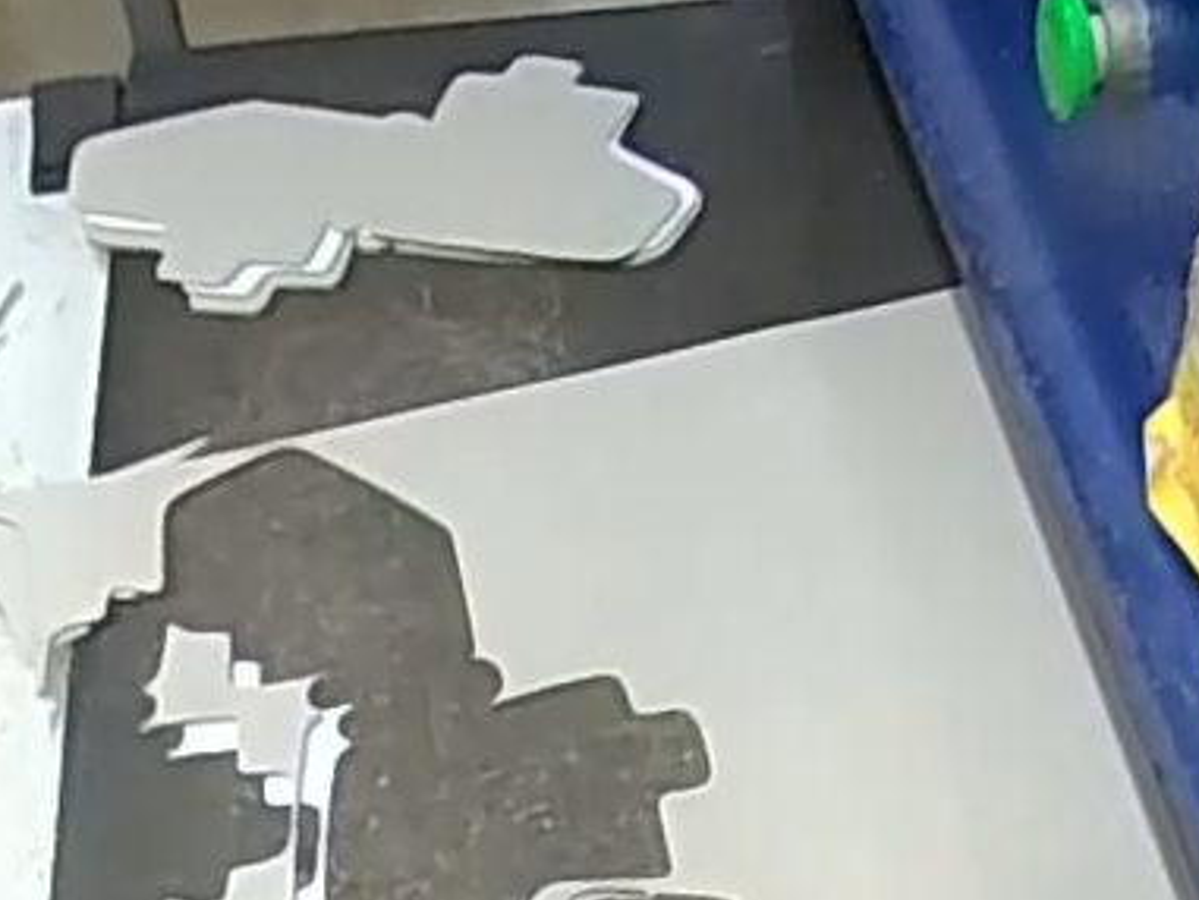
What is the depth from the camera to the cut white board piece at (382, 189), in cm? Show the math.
Edge pixels: (100, 247), (677, 173)
Actual span across the view ≈ 28.4 cm
Span in the image = √((677 - 100)² + (247 - 173)²) = 582 px
Focal length ≈ 1840 px
Depth = focal length × actual span / span in the image = 1840 × 28.4 / 582 = 89.8 cm
